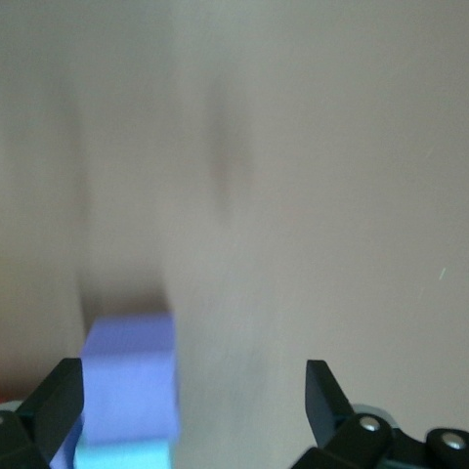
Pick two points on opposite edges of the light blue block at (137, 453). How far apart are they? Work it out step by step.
True size: about 5.5 cm
Opposite edges: (75, 453), (171, 453)
Size in pixels = 171 - 75 = 96 px
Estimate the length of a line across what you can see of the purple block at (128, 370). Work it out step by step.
True size: about 8.4 cm
Opposite edges: (125, 317), (132, 440)
Size in pixels = sqrt((132 - 125)^2 + (440 - 317)^2) = 123 px
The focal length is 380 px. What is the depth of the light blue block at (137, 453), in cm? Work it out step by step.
Distance = focal length * true size / size in pixels = 380 * 5.5 / 96 = 21.8 cm
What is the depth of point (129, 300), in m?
0.281
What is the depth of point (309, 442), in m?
0.321
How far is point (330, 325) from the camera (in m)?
0.300
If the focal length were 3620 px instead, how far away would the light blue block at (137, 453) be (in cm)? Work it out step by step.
Distance = focal length * true size / size in pixels = 3620 * 5.5 / 96 = 207.4 cm
